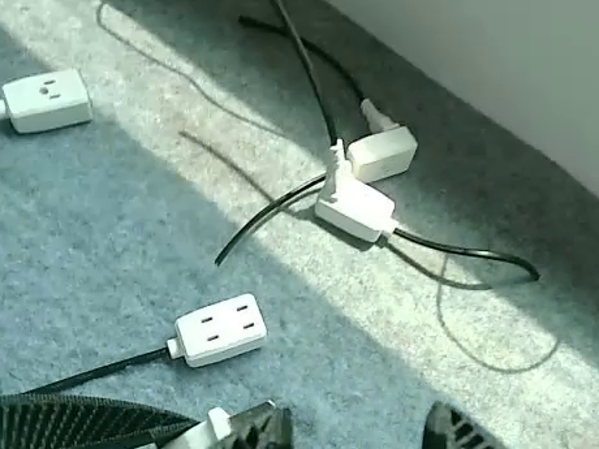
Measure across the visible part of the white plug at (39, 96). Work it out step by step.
Real span ~ 3.4 cm
Edges: (35, 76), (47, 129)
Span in pixels = sqrt((47 - 35)**2 + (129 - 76)**2) = 54 px
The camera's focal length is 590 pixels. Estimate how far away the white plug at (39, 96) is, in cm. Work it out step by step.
Distance from the camera = focal length * real span / span in pixels = 590 * 3.4 / 54 = 37.1 cm
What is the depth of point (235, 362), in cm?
35.6
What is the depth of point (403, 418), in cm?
36.3
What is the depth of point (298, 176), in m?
0.416
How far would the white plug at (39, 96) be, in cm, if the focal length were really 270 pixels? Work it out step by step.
Distance from the camera = focal length * real span / span in pixels = 270 * 3.4 / 54 = 17.0 cm
